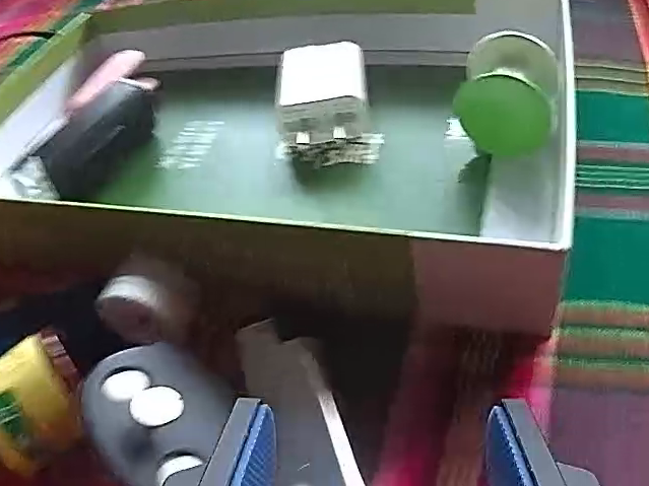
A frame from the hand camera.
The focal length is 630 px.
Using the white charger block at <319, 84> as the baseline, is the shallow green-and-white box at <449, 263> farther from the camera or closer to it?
closer
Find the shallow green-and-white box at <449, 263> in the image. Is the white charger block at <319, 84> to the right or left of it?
left
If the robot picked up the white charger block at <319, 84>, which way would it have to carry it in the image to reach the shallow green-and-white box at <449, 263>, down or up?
down
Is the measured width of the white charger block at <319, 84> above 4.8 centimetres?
No.
